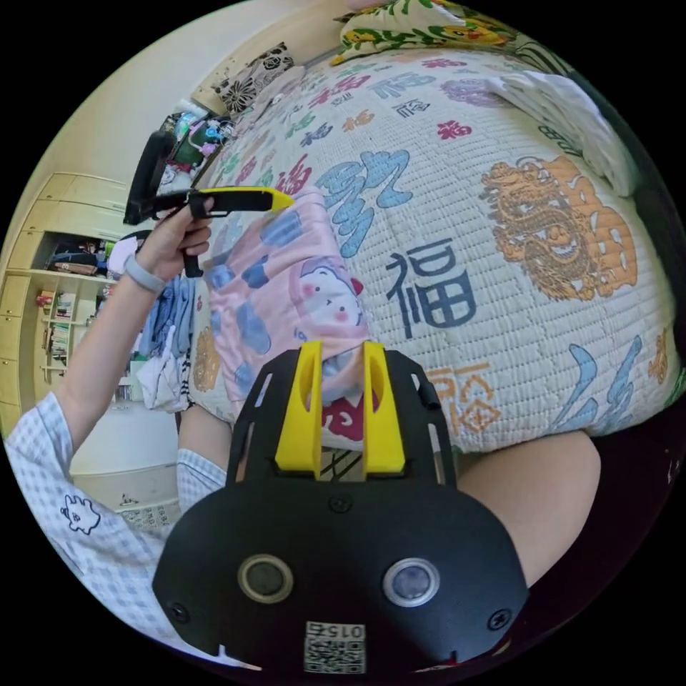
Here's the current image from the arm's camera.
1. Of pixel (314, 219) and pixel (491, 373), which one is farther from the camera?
pixel (314, 219)
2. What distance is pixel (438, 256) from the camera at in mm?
146 mm
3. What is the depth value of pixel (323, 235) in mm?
189 mm
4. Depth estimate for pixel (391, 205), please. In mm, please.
170 mm
